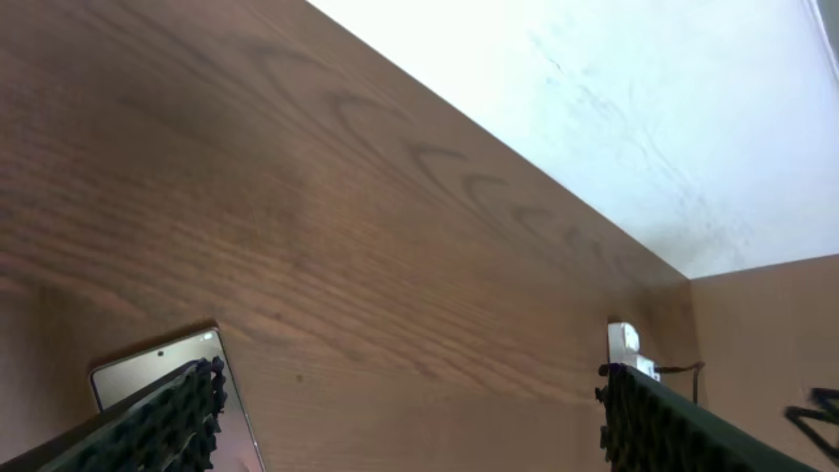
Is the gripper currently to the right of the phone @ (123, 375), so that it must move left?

yep

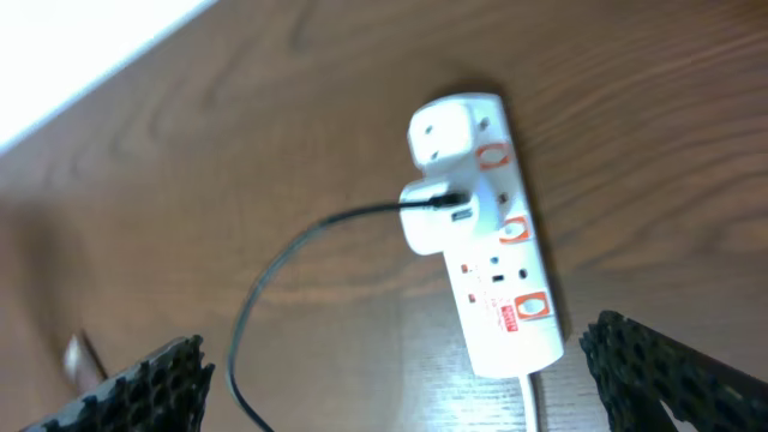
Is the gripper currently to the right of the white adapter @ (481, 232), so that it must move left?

nope

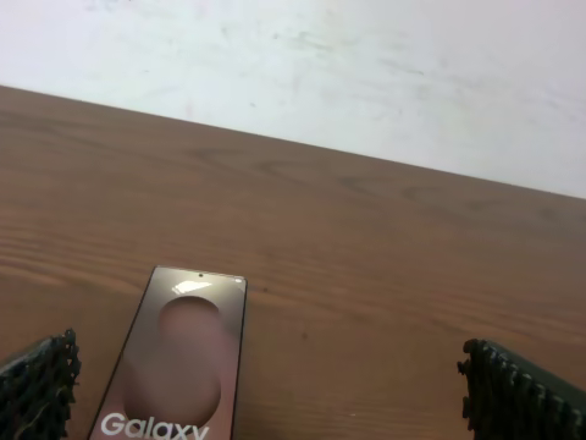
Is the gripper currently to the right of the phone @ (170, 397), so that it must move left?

yep

